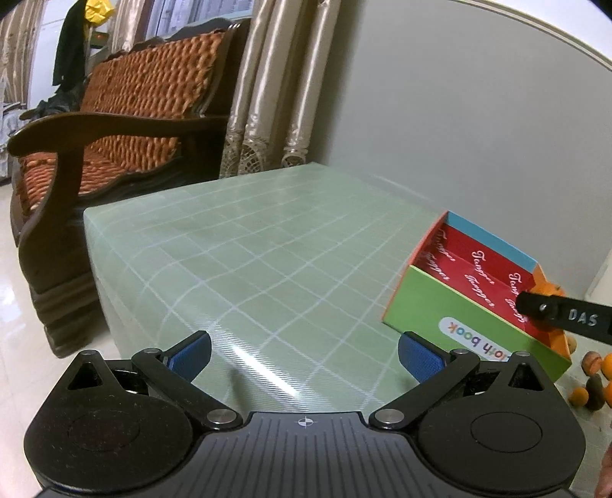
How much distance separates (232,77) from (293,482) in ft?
2.751

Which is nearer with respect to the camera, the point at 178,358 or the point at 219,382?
the point at 178,358

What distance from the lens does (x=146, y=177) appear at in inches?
25.07

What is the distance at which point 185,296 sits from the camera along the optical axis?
19.9cm

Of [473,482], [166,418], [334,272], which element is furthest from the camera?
[334,272]

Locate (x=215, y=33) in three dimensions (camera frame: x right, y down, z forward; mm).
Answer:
(-279, -711, 632)

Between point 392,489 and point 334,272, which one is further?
point 334,272

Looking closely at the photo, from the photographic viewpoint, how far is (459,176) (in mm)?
543

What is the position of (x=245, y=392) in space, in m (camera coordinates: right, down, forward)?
(-0.038, 0.081, 0.164)

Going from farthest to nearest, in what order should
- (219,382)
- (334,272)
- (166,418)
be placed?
(334,272), (219,382), (166,418)

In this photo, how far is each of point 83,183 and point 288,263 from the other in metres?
0.730

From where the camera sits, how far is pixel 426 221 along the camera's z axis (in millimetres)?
483

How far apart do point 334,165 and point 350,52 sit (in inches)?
12.32

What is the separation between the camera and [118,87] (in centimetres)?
93.9

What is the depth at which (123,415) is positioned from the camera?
5.2 cm

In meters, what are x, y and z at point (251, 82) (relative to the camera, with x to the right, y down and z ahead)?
(-0.128, -0.429, 0.569)

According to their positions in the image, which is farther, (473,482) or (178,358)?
(178,358)

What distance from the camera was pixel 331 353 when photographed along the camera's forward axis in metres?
0.187

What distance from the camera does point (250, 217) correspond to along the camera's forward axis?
1.100 ft

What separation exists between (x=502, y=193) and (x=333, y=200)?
0.385 m

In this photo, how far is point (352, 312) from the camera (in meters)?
0.233

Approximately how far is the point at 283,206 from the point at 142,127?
1.327 ft

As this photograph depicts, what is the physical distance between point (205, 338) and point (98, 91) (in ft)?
5.951
